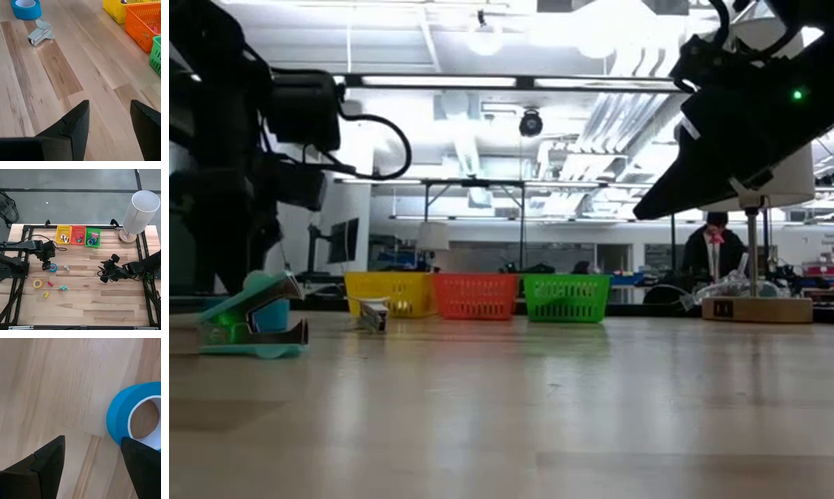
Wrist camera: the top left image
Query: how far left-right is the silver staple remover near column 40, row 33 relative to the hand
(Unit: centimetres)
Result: 12.3 cm to the left
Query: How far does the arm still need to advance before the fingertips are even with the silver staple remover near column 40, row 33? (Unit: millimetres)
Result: 192 mm
